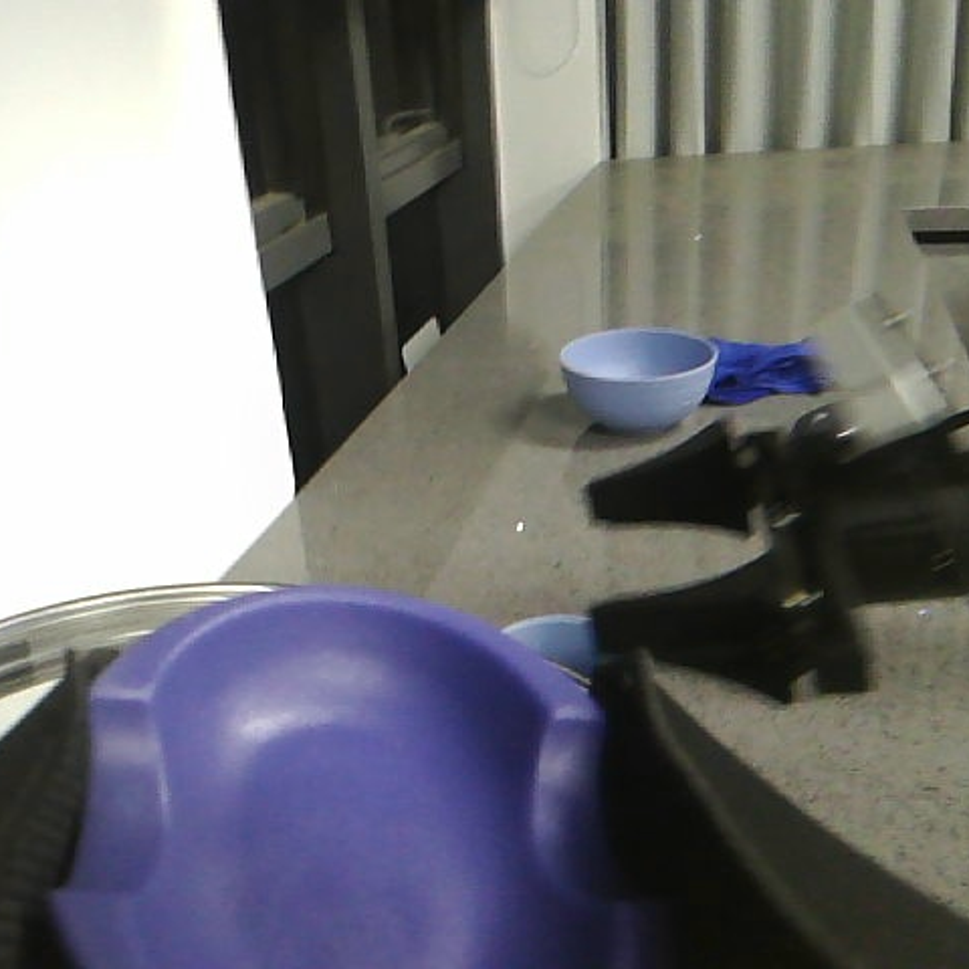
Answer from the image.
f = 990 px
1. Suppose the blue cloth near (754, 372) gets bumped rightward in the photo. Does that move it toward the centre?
No
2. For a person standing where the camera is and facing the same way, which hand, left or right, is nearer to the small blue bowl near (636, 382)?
Right
